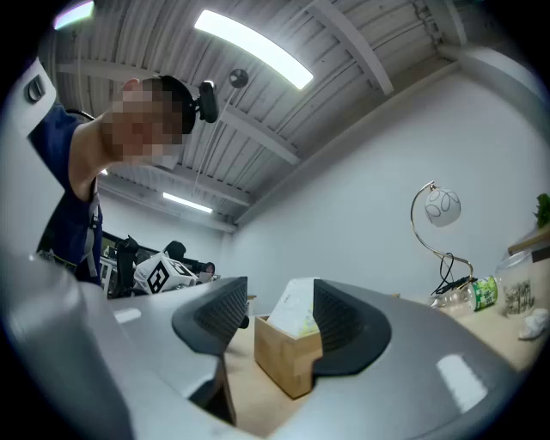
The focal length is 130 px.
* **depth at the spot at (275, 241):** 7.1 feet
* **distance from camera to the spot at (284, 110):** 5.2 feet
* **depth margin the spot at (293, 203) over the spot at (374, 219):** 3.3 feet
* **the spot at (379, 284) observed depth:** 2.9 feet
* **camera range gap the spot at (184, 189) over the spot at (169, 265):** 9.4 feet
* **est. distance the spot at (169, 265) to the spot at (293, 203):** 6.5 feet
